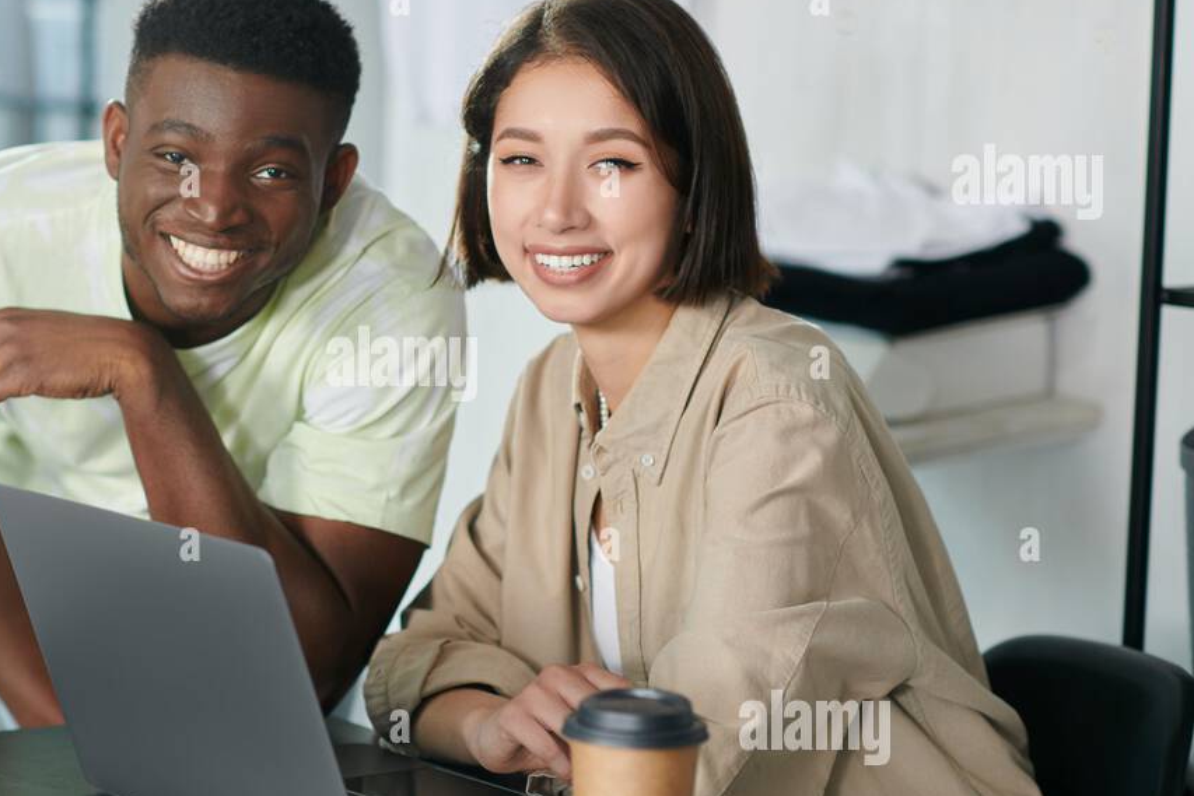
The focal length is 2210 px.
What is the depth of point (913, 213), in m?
2.746
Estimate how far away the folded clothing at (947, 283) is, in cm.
266.6
